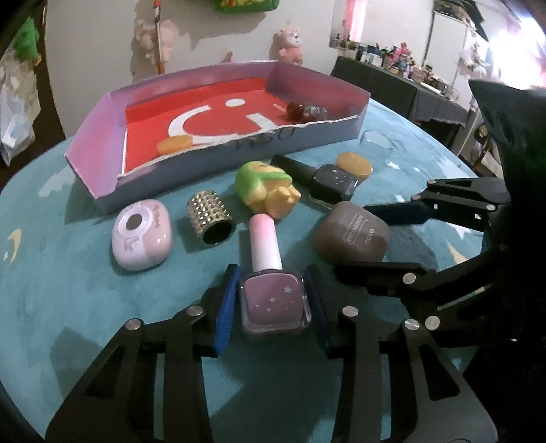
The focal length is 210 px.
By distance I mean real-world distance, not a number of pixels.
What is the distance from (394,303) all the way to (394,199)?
0.11 meters

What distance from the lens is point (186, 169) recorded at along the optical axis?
15.3cm

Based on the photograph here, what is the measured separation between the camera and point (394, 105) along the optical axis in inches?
35.74

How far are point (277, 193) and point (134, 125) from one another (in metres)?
0.28

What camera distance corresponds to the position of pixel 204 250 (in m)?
0.13

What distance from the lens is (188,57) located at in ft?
2.67

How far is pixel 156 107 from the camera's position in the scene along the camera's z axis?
0.26m

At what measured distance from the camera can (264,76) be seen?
334mm

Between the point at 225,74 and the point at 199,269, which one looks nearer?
the point at 199,269

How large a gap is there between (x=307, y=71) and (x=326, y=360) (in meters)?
0.37

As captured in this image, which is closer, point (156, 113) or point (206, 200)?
point (206, 200)

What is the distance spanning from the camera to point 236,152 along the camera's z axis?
0.553ft

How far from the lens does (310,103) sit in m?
0.31

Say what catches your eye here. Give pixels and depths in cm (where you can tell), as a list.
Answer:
- desk (68, 290)
- box (239, 150): 16.8 cm
- pink polish bottle (275, 303): 9.7 cm

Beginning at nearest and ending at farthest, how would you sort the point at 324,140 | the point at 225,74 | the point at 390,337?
the point at 390,337, the point at 324,140, the point at 225,74

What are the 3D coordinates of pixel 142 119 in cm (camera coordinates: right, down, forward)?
(-20.3, -15.4, 26.1)

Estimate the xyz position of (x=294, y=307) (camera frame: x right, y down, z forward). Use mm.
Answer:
(11, 44, 96)

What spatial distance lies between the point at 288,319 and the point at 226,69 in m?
0.37
